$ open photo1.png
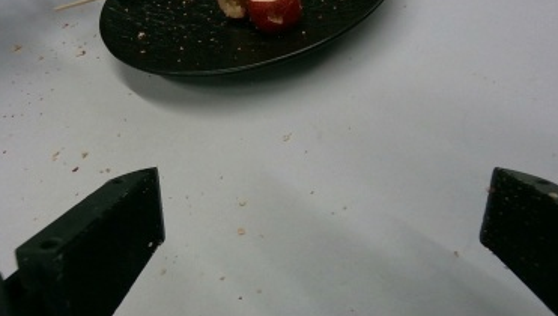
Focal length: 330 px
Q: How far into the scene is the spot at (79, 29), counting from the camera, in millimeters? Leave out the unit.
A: 272
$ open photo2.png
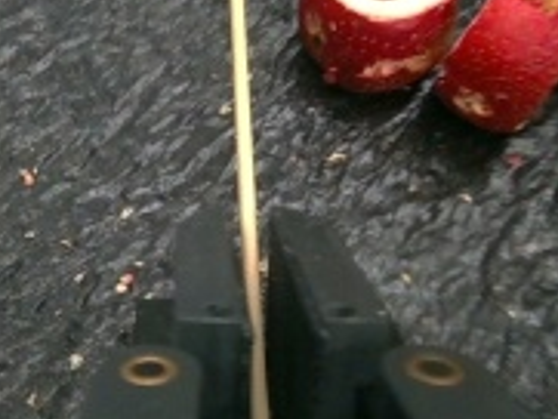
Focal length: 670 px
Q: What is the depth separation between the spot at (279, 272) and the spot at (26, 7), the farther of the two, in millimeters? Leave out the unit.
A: 43
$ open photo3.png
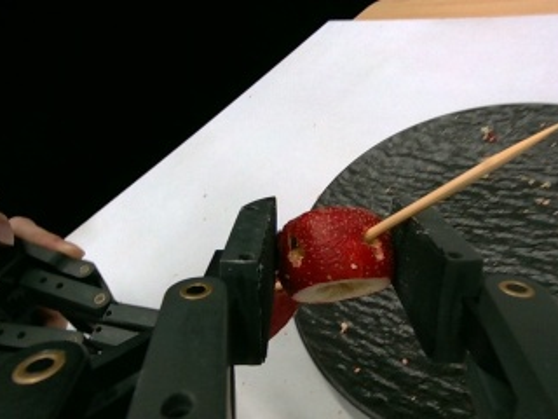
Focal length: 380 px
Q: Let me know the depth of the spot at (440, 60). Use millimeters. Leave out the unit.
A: 351
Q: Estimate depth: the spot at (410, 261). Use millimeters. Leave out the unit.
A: 87
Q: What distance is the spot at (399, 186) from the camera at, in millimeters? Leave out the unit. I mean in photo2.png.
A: 133
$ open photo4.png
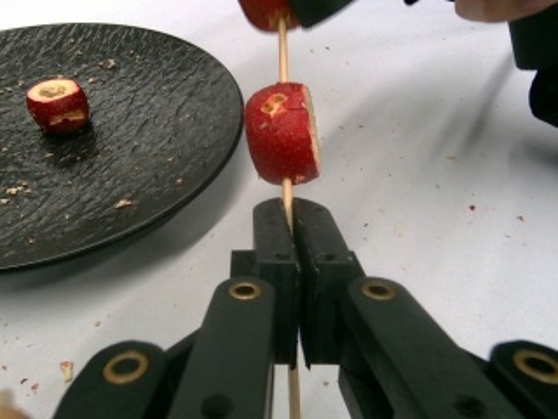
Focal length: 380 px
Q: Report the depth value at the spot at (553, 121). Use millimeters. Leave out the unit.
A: 225
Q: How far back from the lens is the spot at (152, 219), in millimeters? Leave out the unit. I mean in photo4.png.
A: 146
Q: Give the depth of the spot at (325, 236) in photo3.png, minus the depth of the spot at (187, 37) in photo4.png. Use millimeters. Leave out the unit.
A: -215
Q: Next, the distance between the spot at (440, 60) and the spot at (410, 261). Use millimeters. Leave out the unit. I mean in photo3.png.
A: 330
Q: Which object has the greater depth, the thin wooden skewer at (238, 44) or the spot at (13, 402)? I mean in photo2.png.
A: thin wooden skewer at (238, 44)
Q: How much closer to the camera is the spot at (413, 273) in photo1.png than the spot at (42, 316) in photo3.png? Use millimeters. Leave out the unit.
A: 98
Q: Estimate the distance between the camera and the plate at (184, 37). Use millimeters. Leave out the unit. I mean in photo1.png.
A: 211
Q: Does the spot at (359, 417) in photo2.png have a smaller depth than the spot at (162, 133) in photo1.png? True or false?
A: true
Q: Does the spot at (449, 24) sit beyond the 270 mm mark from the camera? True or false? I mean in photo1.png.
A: false
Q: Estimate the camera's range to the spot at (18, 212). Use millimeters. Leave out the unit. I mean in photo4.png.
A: 153
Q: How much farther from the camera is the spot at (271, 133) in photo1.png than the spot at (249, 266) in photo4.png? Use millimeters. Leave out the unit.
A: 83
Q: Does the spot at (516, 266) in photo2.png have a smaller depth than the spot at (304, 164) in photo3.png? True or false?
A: true
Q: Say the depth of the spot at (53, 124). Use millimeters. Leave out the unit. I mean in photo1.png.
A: 206
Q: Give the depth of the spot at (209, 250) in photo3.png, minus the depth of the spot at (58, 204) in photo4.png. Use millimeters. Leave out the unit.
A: 174
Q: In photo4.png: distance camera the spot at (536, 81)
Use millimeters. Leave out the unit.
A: 233
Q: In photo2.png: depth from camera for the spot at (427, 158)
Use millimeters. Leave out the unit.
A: 136
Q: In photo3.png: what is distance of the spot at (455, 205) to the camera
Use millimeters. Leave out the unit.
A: 221
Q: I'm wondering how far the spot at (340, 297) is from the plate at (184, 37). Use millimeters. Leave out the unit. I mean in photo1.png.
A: 180
